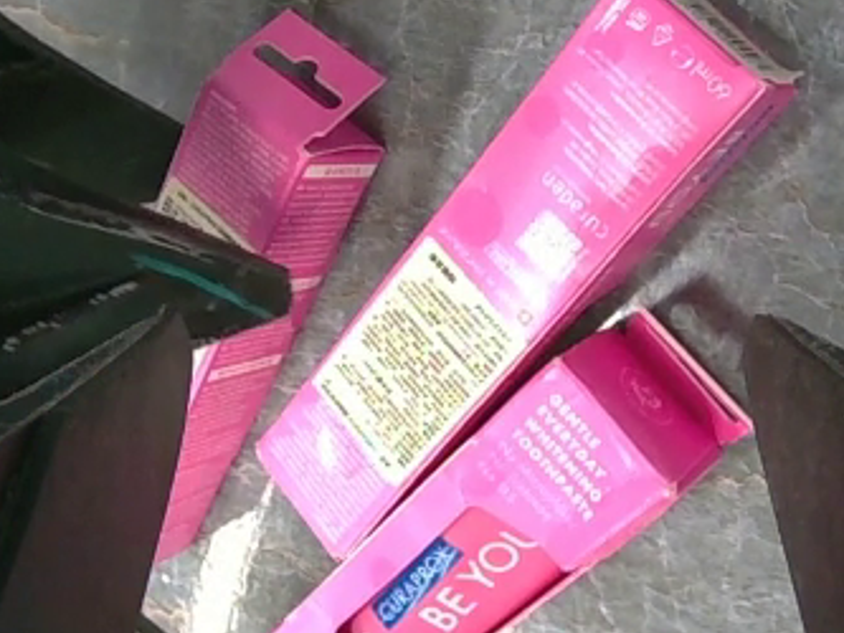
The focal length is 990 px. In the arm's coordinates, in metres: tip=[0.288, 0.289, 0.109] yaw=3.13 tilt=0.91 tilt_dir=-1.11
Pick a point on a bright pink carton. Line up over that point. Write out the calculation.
Bright pink carton: at (622, 424)
Where the gripper would land: (674, 262)
Gap right in the picture: about -0.002 m
Gap up in the picture: about -0.031 m
Picture right, in the arm's axes = (cos(yaw), sin(yaw)) = (cos(3.13), sin(3.13)) = (-1.000, 0.012)
Picture up, in the arm's axes = (-sin(yaw), cos(yaw)) = (-0.012, -1.000)
Move = gap right * picture right + gap up * picture up = -0.002 * (-1.000, 0.012) + (-0.031) * (-0.012, -1.000) = (0.002, 0.031) m
New position = tip + move = (0.288, 0.289) + (0.002, 0.031) = (0.290, 0.320) m
Length of the move = sqrt(0.002^2 + 0.031^2) = 0.031 m
Lined up before the move (within 0.02 m)? 0.031 >= 0.02, so no
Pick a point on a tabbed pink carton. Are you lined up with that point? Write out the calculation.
Tabbed pink carton: at (272, 165)
Where the gripper would land: (674, 262)
Gap right in the picture: about -0.092 m
Gap up in the picture: about 0.022 m
Picture right, in the arm's axes = (cos(yaw), sin(yaw)) = (cos(3.13), sin(3.13)) = (-1.000, 0.012)
Picture up, in the arm's axes = (-sin(yaw), cos(yaw)) = (-0.012, -1.000)
Move = gap right * picture right + gap up * picture up = -0.092 * (-1.000, 0.012) + 0.022 * (-0.012, -1.000) = (0.092, -0.023) m
New position = tip + move = (0.288, 0.289) + (0.092, -0.023) = (0.380, 0.266) m
Length of the move = sqrt(0.092^2 + (-0.023)^2) = 0.095 m
Lined up (within 0.02 m)? 0.095 >= 0.02, so no
